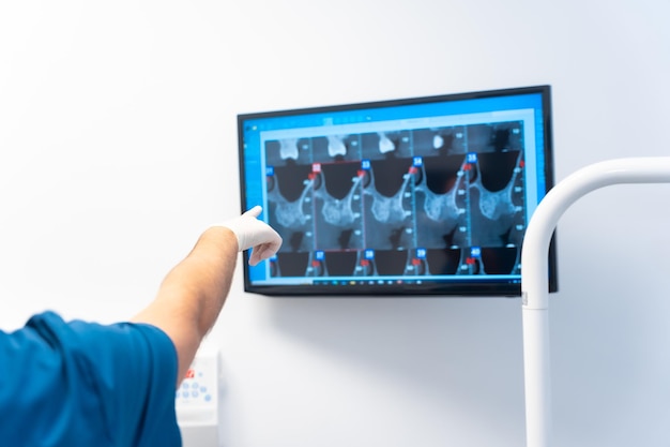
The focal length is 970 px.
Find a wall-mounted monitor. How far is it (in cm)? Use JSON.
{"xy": [398, 193], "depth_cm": 219.1}
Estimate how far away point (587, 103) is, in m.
2.175
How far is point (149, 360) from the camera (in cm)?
150.2
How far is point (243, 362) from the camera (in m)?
2.378
